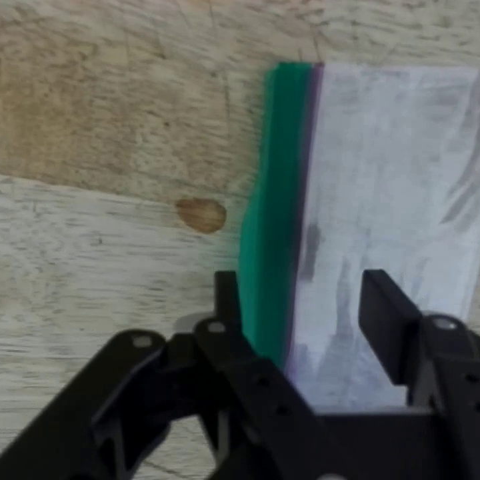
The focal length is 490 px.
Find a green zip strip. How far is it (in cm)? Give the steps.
Pixel: (269, 227)
Edge pixels: (246, 211), (296, 215)
Span in pixels = sqrt((296 - 246)^2 + (215 - 211)^2) = 50 px
Real span: about 1.8 cm
Distance = focal length * real span / span in pixels = 490 * 1.8 / 50 = 17.6 cm
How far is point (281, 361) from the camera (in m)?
0.199
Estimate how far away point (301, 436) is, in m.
0.079
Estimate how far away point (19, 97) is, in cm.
14.2
